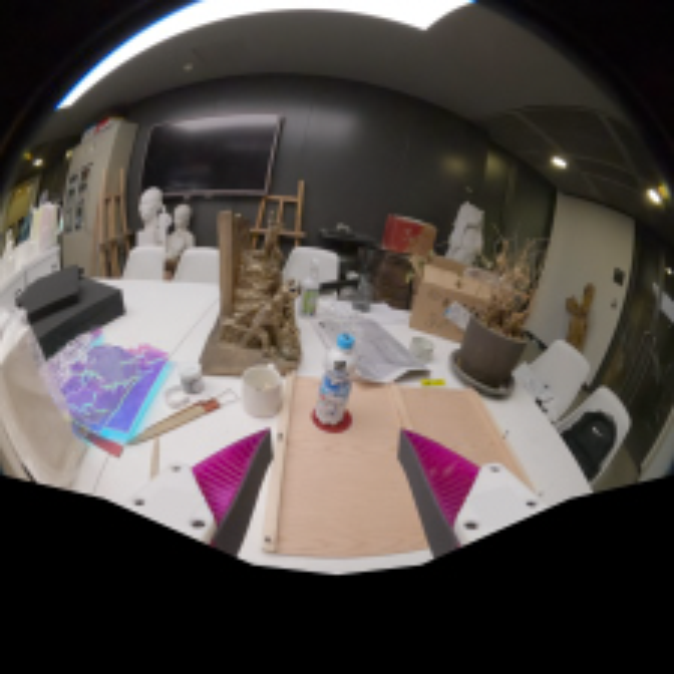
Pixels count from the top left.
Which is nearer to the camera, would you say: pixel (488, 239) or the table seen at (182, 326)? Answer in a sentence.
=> Of pixel (488, 239) and the table seen at (182, 326), nearest the camera position is the table seen at (182, 326).
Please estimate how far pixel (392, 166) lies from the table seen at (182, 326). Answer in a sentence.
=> The Euclidean distance from pixel (392, 166) to the table seen at (182, 326) measures 2.43 m.
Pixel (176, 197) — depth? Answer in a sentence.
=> The distance between the lens and pixel (176, 197) is 2.03 m.
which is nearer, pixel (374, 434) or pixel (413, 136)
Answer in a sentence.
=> Depth-wise, of pixel (374, 434) and pixel (413, 136), the nearer is pixel (374, 434).
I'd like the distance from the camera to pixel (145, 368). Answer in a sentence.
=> The picture puts pixel (145, 368) at a depth of 0.52 m.
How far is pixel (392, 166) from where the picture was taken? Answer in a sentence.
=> The z-distance from the camera to pixel (392, 166) is 2.20 m.
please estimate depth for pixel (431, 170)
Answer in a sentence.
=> Pixel (431, 170) has a depth from the camera of 2.23 m.
